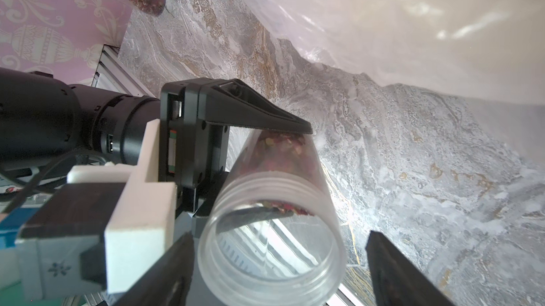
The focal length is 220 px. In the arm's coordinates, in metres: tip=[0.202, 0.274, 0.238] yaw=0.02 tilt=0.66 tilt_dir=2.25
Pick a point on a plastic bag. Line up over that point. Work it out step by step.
Plastic bag: pixel (457, 10)
Where the gripper would land: (352, 167)
Gap right in the image ≈ 0.055 m
Gap up in the image ≈ 0.071 m
Image right, in the arm's axes = (cos(yaw), sin(yaw)) = (cos(0.02), sin(0.02)) = (1.000, 0.020)
Image up, in the arm's axes = (-sin(yaw), cos(yaw)) = (-0.020, 1.000)
Move = gap right × image right + gap up × image up = 0.055 × (1.000, 0.020) + 0.071 × (-0.020, 1.000) = (0.054, 0.072) m
Goal = tip + move = (0.202, 0.274) + (0.054, 0.072) = (0.256, 0.346) m
Distance to move = √(0.054² + 0.072²) = 0.090 m
Already lined up (within 0.02 m)? 0.090 ≥ 0.02, so no
